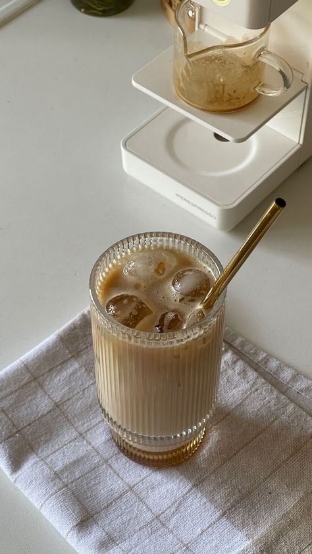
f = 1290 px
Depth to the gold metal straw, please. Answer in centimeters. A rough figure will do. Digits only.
76
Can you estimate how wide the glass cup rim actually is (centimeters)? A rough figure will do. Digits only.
8
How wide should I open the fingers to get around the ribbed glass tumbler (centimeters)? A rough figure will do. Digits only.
8
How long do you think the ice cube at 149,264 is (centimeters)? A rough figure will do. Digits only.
3
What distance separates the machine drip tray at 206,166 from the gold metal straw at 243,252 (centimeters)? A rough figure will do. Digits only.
26
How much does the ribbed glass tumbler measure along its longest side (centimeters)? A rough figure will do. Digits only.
15
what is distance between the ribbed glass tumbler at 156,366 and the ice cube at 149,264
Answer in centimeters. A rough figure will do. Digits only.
7
